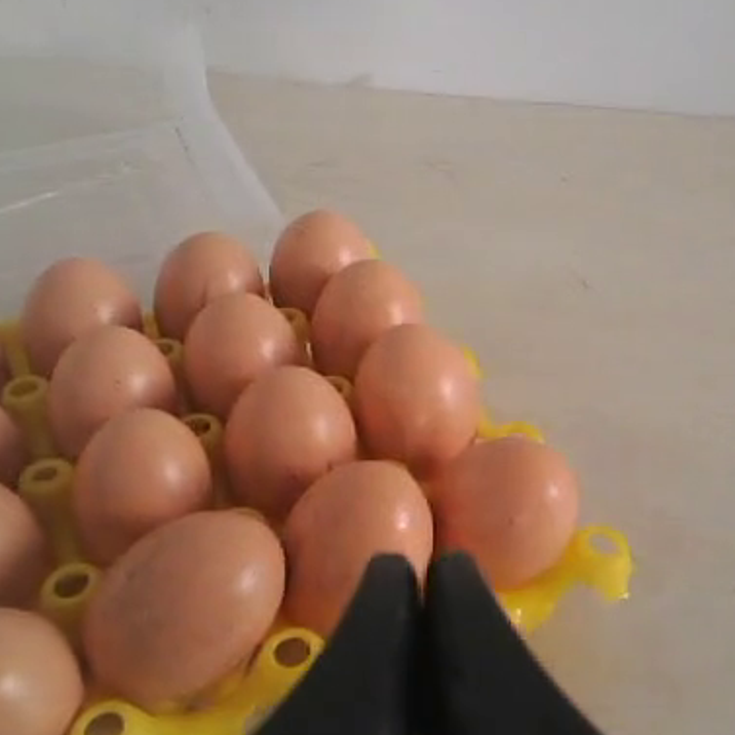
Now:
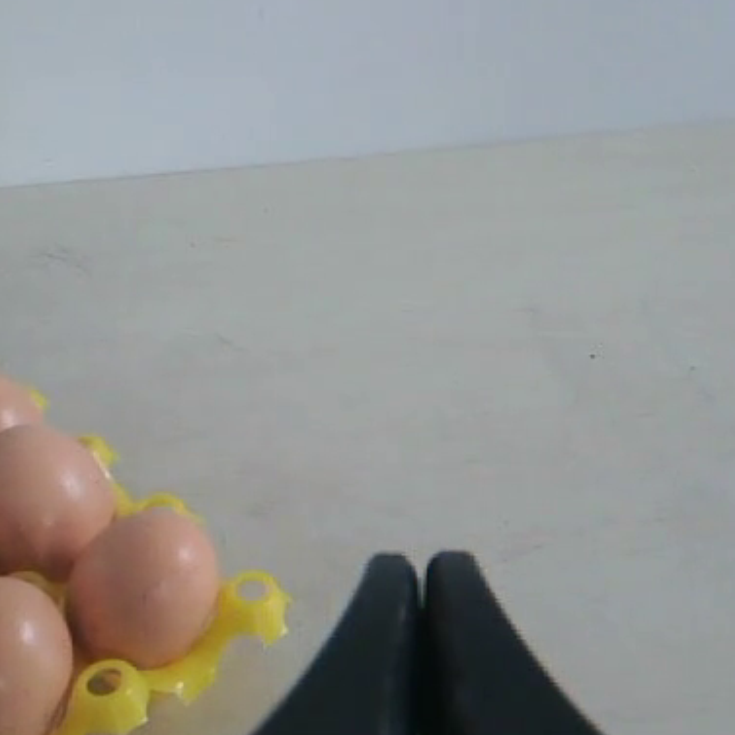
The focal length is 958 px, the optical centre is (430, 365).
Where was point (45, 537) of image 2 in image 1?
[416, 434]
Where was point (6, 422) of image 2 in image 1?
[395, 316]
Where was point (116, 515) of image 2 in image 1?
[477, 432]
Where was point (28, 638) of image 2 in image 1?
[402, 528]
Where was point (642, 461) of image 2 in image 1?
out of view
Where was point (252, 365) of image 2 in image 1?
[607, 313]
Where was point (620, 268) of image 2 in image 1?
out of view
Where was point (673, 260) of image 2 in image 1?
out of view
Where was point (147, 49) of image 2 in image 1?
out of view
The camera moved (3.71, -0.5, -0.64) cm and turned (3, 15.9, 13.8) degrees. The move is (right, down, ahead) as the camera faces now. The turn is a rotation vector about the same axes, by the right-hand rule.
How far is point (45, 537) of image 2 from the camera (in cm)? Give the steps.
Match in image 1: (416, 434)
Lens distortion: small
Corrected for the turn = (416, 434) rotated by (-3, -15.9, -13.8) degrees = (168, 523)
Parallax in x = 168 - 45 = 123 px
Pixels from centre = 168 - 430 = -262 px
Depth = (focal length * move right - pixels from centre * move ahead) / parallax = (958 * 3.71 - (-262) * (-0.64)) / 123 = (3554.18 - 167.68) / 123 = 3386.5 / 123 = 27.5 cm
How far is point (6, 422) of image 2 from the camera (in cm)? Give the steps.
Match in image 1: (395, 316)
Lens distortion: small
Corrected for the turn = (395, 316) rotated by (-3, -15.9, -13.8) degrees = (116, 408)
Parallax in x = 116 - 6 = 110 px
Pixels from centre = 116 - 430 = -314 px
Depth = (focal length * move right - pixels from centre * move ahead) / parallax = (958 * 3.71 - (-314) * (-0.64)) / 110 = (3554.18 - 200.96) / 110 = 3353.22 / 110 = 30.5 cm
